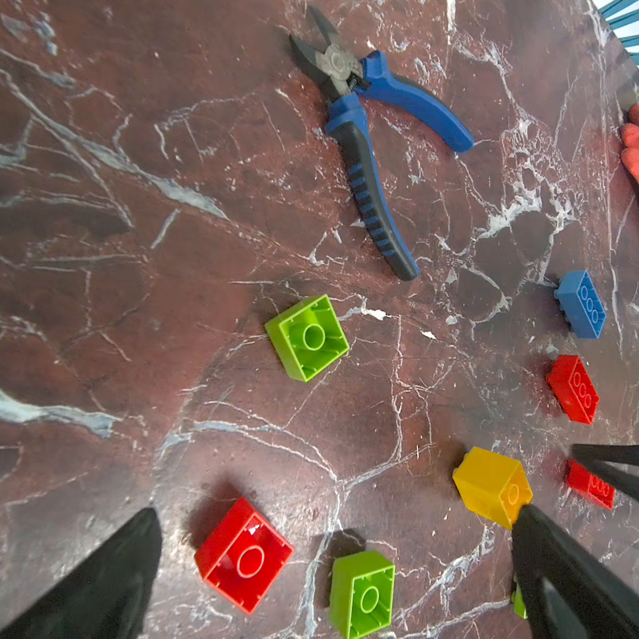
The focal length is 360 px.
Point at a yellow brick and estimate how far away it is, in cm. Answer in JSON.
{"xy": [494, 486], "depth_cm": 24.8}
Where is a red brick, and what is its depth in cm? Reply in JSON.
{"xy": [244, 556], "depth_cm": 17.0}
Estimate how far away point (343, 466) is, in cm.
22.2
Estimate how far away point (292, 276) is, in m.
0.205
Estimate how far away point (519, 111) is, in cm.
34.1
